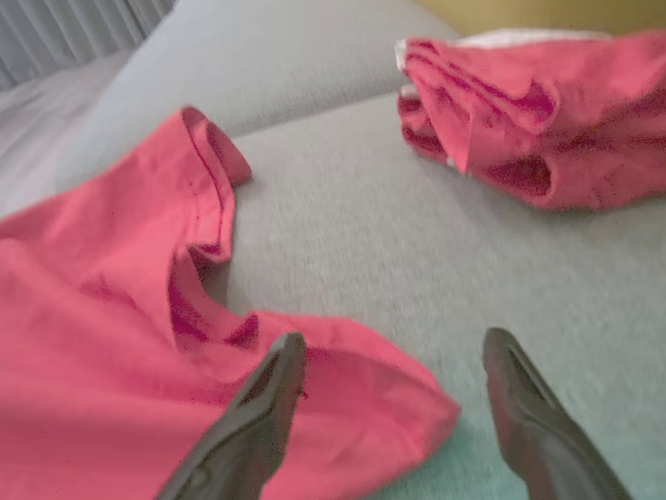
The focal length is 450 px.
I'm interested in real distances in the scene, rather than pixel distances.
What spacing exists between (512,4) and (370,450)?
1.750ft

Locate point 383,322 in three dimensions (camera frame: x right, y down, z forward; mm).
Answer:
(19, 27, 163)

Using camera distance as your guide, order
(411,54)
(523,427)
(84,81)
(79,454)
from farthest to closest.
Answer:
(84,81) > (411,54) > (79,454) > (523,427)

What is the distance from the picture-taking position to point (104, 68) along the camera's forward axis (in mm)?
3072

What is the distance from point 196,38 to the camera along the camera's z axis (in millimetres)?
814

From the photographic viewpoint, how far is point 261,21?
76.5 centimetres

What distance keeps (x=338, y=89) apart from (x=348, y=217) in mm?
345

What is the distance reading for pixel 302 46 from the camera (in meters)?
0.602

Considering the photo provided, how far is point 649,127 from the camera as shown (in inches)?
6.39

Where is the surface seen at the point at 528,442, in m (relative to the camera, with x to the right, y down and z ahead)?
(0.035, 0.034, 0.073)

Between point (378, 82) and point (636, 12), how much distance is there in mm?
277

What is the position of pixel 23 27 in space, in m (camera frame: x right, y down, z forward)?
(-2.027, -1.454, 3.315)

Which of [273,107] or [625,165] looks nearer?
[625,165]

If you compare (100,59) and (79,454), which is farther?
(100,59)

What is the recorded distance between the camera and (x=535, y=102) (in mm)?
169

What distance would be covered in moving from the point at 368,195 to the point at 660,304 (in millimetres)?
141

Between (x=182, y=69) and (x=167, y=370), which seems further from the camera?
(x=182, y=69)

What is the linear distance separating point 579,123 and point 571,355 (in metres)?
0.085

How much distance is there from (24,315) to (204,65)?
0.512m

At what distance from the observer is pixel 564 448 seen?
0.067 metres

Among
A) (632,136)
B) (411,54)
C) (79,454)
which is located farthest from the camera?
(411,54)

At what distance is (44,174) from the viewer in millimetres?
1718

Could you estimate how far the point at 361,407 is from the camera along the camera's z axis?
122 millimetres
